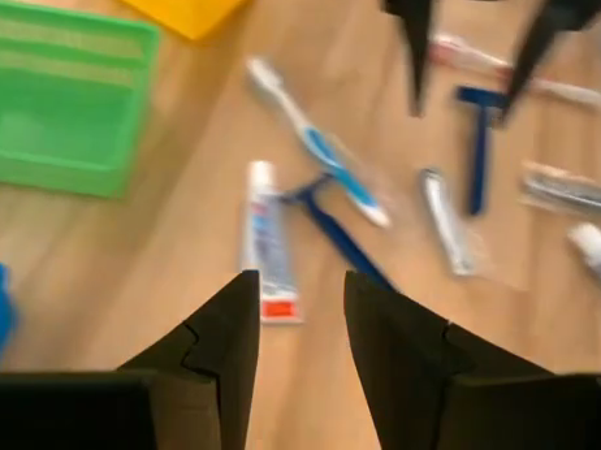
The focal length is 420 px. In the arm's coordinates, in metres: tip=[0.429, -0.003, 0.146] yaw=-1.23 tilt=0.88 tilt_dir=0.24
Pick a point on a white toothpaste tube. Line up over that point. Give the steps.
White toothpaste tube: at (266, 242)
Spot straight below the gripper: (252, 385)
Error right in the image ≈ 0.005 m
Error up in the image ≈ 0.079 m
Image right, in the arm's axes = (cos(yaw), sin(yaw)) = (cos(-1.23), sin(-1.23)) = (0.334, -0.942)
Image up, in the arm's axes = (-sin(yaw), cos(yaw)) = (0.942, 0.334)
Move = error right × image right + error up × image up = 0.005 × (0.334, -0.942) + 0.079 × (0.942, 0.334) = (0.076, 0.022) m
Goal = tip + move = (0.429, -0.003) + (0.076, 0.022) = (0.505, 0.019) m
Length of the move = √(0.076² + 0.022²) = 0.079 m
Lined up to begin with (within 0.02 m)? 0.079 ≥ 0.02, so no
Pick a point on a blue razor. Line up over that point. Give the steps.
Blue razor: at (338, 236)
Spot straight below the gripper: (252, 385)
Error right in the image ≈ 0.053 m
Error up in the image ≈ 0.089 m
Image right, in the arm's axes = (cos(yaw), sin(yaw)) = (cos(-1.23), sin(-1.23)) = (0.334, -0.942)
Image up, in the arm's axes = (-sin(yaw), cos(yaw)) = (0.942, 0.334)
Move = error right × image right + error up × image up = 0.053 × (0.334, -0.942) + 0.089 × (0.942, 0.334) = (0.102, -0.020) m
Goal = tip + move = (0.429, -0.003) + (0.102, -0.020) = (0.531, -0.023) m
Length of the move = √(0.102² + (-0.020)²) = 0.104 m
Lined up to begin with (within 0.02 m)? 0.104 ≥ 0.02, so no
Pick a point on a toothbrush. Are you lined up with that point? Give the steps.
Toothbrush: at (311, 141)
Spot straight below the gripper: (252, 385)
Error right in the image ≈ 0.037 m
Error up in the image ≈ 0.161 m
Image right, in the arm's axes = (cos(yaw), sin(yaw)) = (cos(-1.23), sin(-1.23)) = (0.334, -0.942)
Image up, in the arm's axes = (-sin(yaw), cos(yaw)) = (0.942, 0.334)
Move = error right × image right + error up × image up = 0.037 × (0.334, -0.942) + 0.161 × (0.942, 0.334) = (0.164, 0.019) m
Goal = tip + move = (0.429, -0.003) + (0.164, 0.019) = (0.593, 0.016) m
Length of the move = √(0.164² + 0.019²) = 0.165 m
Lined up (within 0.02 m)? 0.165 ≥ 0.02, so no
